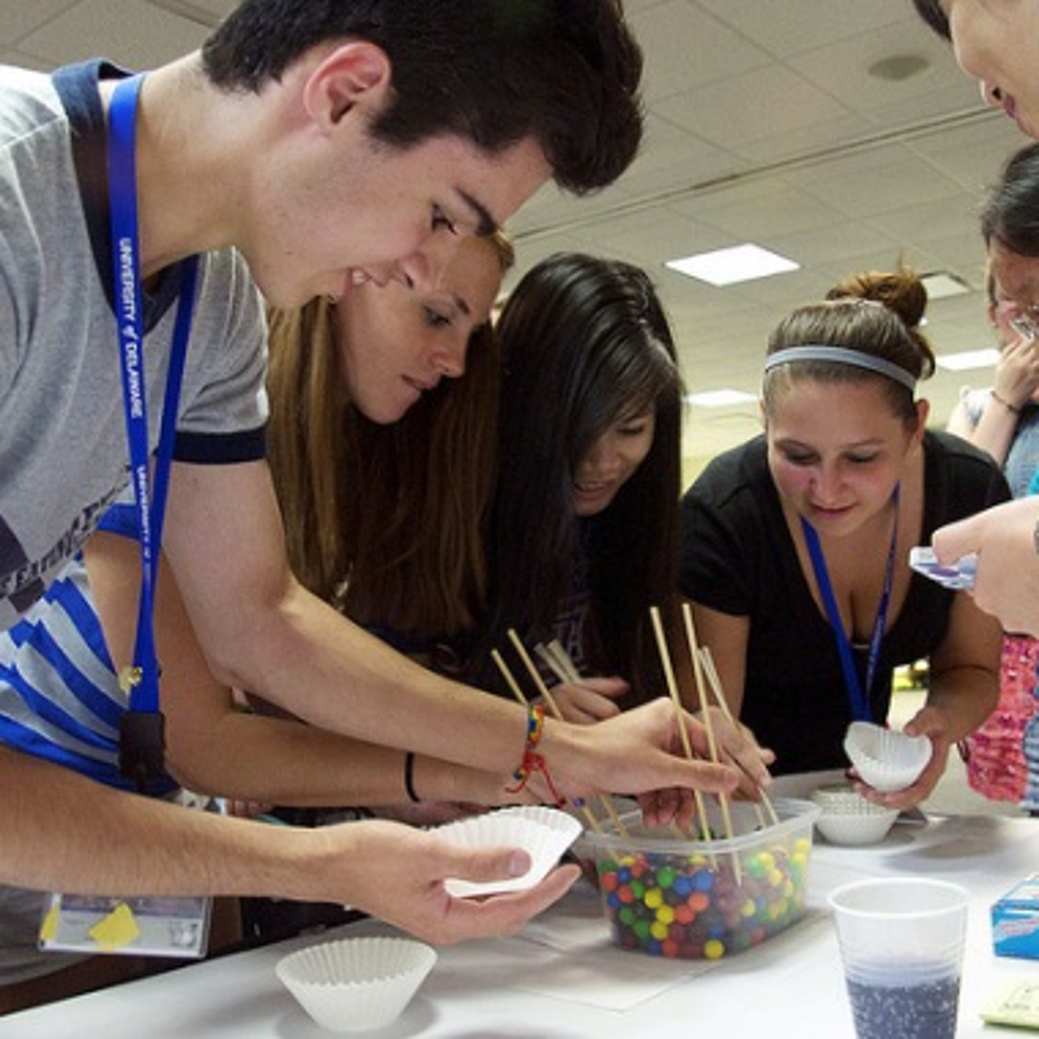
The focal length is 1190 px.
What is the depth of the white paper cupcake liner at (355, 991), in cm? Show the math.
Edges: (275, 967), (434, 967)
Real span ≈ 12.4 cm
Span in the image = 434 - 275 = 159 px
Distance = focal length × real span / span in the image = 1190 × 12.4 / 159 = 92.8 cm
